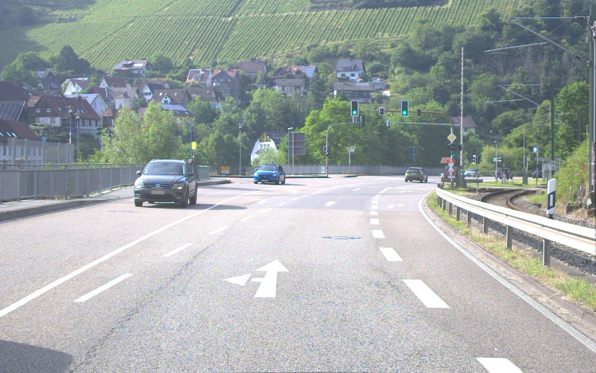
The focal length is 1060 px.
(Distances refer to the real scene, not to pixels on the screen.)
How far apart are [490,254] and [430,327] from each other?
917cm

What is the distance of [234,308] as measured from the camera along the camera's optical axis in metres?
11.6

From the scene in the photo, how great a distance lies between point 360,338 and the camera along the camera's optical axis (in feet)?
31.4

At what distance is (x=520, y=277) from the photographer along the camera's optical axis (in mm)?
15607

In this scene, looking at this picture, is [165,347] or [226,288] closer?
[165,347]

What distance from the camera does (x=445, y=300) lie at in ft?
41.6

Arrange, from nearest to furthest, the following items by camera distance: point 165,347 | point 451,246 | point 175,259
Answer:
point 165,347, point 175,259, point 451,246

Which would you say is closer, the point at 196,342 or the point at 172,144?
the point at 196,342

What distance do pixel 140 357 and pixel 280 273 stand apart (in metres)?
6.75

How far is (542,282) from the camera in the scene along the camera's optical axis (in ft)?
46.5

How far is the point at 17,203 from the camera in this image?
3311 cm

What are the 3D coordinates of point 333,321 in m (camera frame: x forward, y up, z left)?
(10.64, -1.38, -0.38)

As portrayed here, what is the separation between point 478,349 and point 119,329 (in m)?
3.40

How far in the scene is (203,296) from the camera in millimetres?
12632

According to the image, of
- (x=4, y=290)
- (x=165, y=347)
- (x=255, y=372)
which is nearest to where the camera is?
(x=255, y=372)

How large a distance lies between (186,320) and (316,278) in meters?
4.50

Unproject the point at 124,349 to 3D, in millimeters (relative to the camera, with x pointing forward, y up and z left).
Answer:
(8967, -1392, 1447)

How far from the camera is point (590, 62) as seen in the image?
39.5 metres

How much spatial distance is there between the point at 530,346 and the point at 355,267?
724cm

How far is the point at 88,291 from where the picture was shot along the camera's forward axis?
42.3ft

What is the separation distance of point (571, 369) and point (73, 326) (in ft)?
15.2

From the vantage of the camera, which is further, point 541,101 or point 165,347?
point 541,101

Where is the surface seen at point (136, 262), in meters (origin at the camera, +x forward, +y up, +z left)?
(16.57, -1.23, 2.49)
